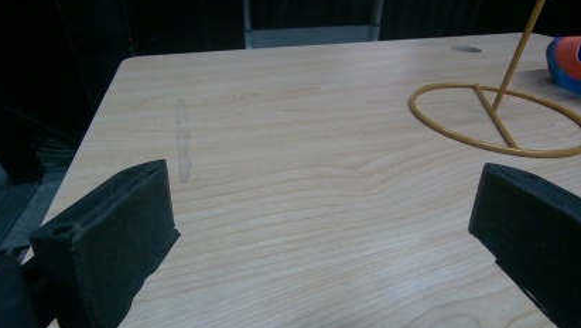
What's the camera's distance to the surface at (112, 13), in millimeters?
1118
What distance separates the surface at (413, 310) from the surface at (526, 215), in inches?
3.3
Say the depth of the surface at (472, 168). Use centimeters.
22.8
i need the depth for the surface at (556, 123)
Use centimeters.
29.0
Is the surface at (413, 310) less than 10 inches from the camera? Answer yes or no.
Yes
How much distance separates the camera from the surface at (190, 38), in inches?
62.6
